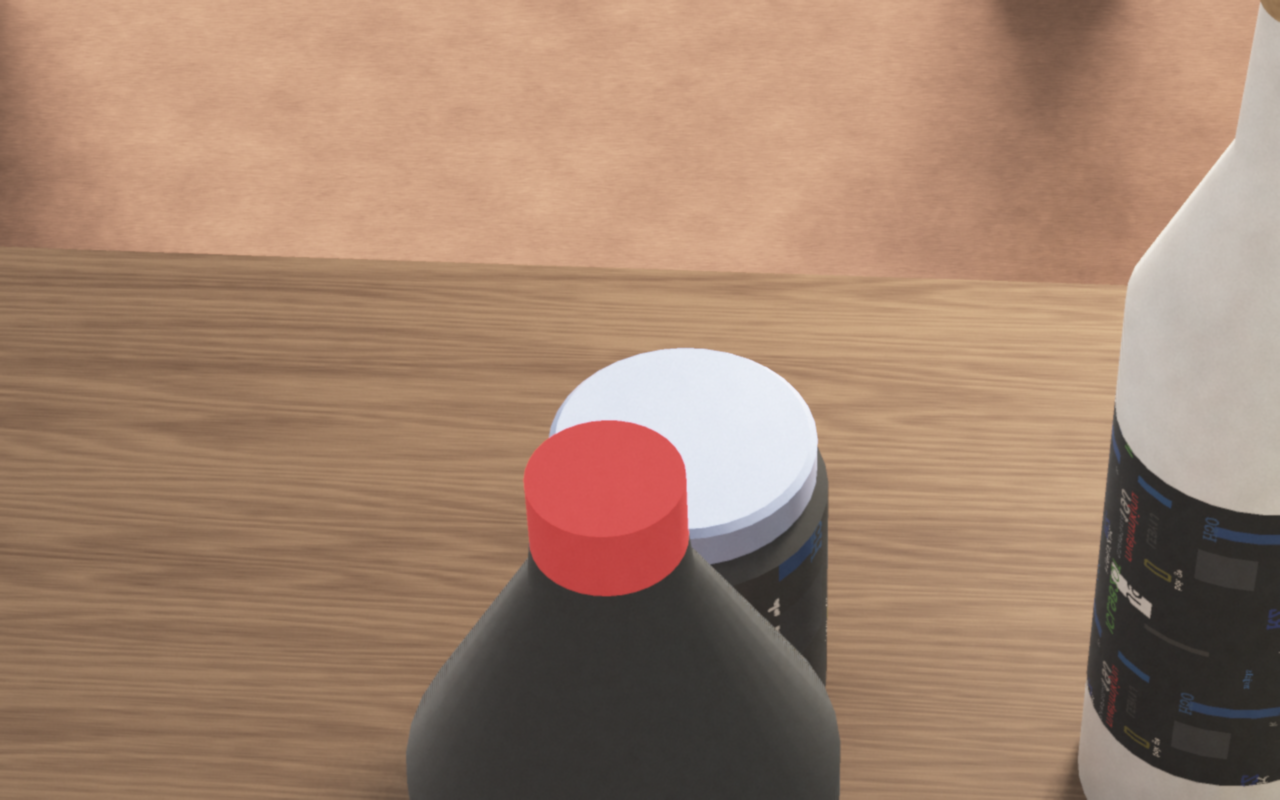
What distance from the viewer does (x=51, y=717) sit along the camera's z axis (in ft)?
2.999

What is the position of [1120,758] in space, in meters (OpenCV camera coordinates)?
(0.137, 0.102, 0.844)

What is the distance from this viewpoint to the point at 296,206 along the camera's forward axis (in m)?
2.335

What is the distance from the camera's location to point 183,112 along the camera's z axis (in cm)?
242.5

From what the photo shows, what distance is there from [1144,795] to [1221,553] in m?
0.108

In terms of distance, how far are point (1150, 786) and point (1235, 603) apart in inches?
3.39

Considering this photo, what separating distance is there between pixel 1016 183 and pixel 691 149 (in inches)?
10.21

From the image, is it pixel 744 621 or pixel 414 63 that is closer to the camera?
pixel 744 621

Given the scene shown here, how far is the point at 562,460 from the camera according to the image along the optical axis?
548 mm

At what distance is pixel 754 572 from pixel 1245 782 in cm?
14.9

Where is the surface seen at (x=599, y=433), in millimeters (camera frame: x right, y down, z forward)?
(-8, 6, 553)

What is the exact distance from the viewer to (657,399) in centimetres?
84.7

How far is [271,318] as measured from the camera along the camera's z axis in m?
1.041

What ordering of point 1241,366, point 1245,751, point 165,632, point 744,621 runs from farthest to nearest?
1. point 165,632
2. point 1245,751
3. point 1241,366
4. point 744,621

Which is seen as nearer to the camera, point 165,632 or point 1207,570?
point 1207,570

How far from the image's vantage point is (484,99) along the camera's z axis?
242.2cm

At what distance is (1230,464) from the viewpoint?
0.742 m

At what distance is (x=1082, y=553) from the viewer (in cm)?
94.7

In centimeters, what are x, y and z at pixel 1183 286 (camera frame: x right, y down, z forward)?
(13.4, -2.8, 73.1)

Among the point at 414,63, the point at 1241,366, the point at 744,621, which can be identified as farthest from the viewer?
the point at 414,63

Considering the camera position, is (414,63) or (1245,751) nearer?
(1245,751)

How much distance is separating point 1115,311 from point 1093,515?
3.87 inches

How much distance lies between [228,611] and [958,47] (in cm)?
159.6
